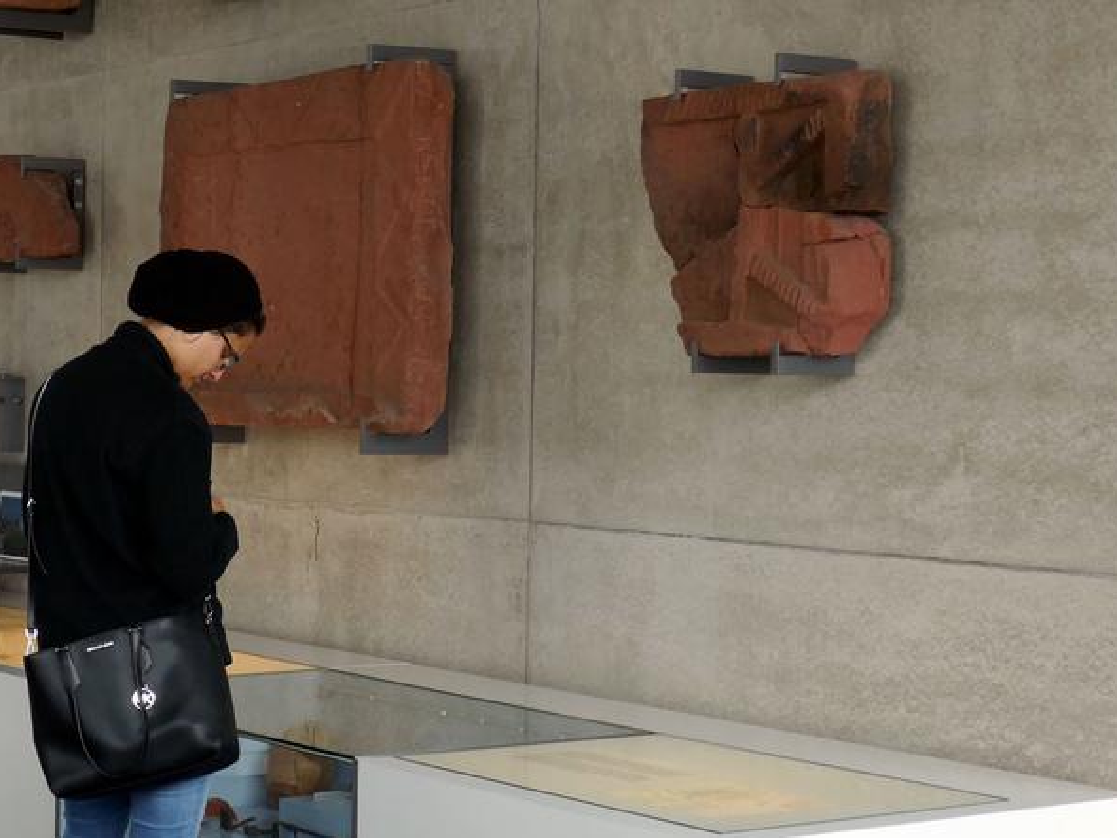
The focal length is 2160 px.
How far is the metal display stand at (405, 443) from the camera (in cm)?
532.8
